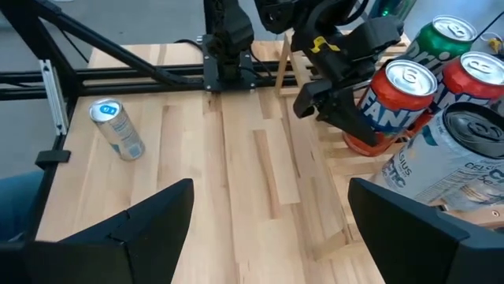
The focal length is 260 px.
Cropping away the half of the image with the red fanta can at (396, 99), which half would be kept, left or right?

Left

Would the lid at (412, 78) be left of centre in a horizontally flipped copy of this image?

Yes

